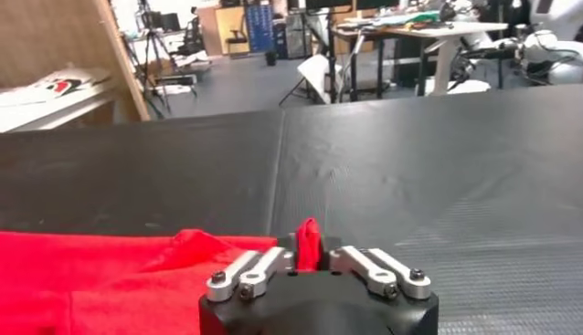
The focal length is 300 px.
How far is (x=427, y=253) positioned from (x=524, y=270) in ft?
0.189

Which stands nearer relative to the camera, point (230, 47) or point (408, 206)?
point (408, 206)

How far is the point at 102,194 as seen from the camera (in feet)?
1.088

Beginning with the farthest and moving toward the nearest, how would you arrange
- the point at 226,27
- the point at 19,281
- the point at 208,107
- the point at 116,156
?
1. the point at 226,27
2. the point at 208,107
3. the point at 116,156
4. the point at 19,281

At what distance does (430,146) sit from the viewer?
34.9 centimetres

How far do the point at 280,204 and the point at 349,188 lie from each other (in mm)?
68

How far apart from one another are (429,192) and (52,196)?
0.403m

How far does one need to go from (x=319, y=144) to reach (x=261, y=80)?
14.491 feet

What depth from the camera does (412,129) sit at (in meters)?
0.396

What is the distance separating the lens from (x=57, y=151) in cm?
46.7

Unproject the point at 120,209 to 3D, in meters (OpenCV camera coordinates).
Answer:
(-0.173, 0.042, 0.302)

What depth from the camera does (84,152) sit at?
1.468ft

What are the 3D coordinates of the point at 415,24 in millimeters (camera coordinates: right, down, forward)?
(608, -703, 1473)

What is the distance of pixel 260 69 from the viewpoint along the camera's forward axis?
17.407 ft

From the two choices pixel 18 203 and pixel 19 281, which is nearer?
pixel 19 281

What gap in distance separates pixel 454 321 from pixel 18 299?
0.279m

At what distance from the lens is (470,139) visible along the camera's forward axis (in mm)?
354

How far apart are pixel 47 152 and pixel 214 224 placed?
37.5 centimetres

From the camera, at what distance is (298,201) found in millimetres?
281

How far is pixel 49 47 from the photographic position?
1.217m

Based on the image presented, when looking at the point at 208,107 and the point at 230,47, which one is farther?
the point at 230,47

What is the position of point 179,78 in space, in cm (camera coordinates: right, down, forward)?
(-171.3, -135.4, 462.0)

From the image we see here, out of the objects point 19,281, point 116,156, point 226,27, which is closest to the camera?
point 19,281
